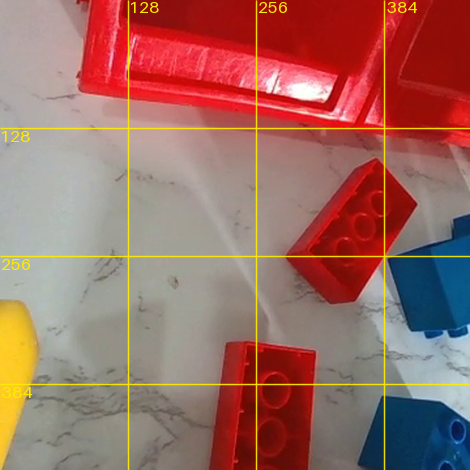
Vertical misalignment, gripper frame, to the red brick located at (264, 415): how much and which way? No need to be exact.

Down 99 mm.

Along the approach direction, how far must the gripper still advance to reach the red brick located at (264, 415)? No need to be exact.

Approx. 51 mm.

